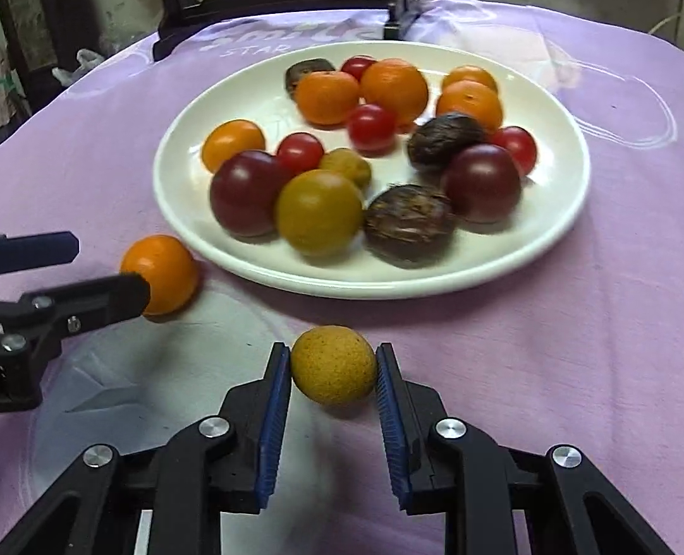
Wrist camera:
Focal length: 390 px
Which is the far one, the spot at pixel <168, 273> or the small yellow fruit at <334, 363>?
The spot at pixel <168, 273>
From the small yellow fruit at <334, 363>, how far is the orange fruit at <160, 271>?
Approximately 9.0 centimetres
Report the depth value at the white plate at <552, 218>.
Approximately 15.7 centimetres
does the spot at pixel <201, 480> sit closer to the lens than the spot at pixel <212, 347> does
Yep
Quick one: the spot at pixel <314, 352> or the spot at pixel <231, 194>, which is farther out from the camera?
The spot at pixel <231, 194>
